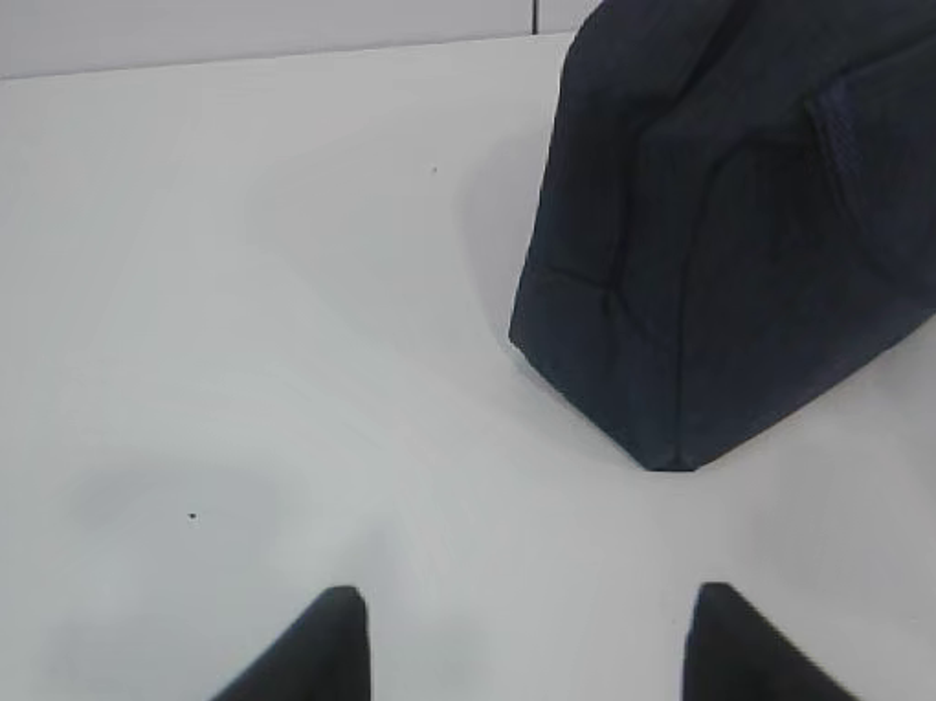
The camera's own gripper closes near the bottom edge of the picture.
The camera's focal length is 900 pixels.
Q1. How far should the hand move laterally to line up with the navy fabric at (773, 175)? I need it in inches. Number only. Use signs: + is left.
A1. -3.7

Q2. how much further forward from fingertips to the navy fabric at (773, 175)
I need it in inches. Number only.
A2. 9.8

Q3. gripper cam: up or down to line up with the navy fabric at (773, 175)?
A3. up

